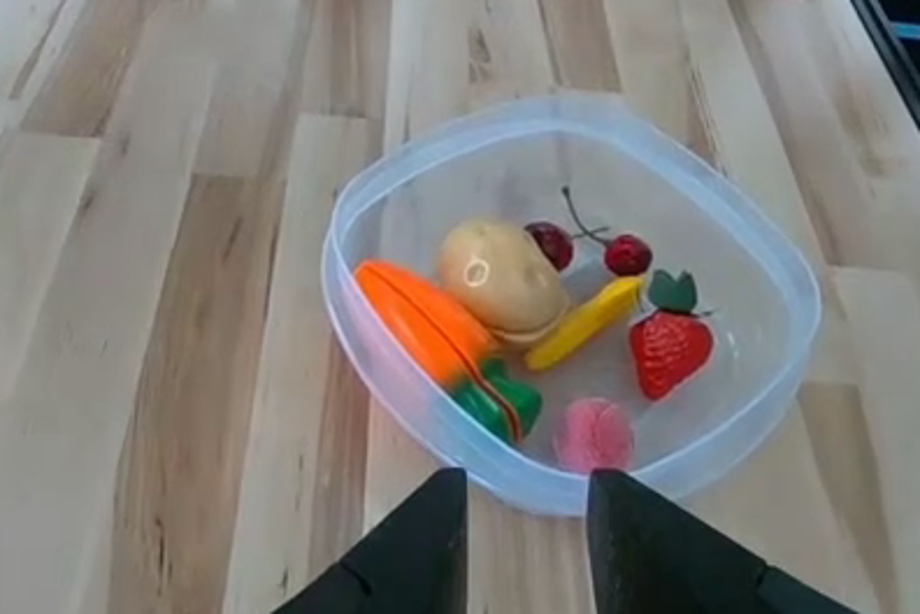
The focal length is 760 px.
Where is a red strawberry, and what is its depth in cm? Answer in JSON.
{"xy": [670, 354], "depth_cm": 30.2}
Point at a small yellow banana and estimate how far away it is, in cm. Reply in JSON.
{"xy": [584, 326], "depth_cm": 31.3}
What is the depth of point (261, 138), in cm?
37.0
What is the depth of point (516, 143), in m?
0.39
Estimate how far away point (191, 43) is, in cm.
40.4
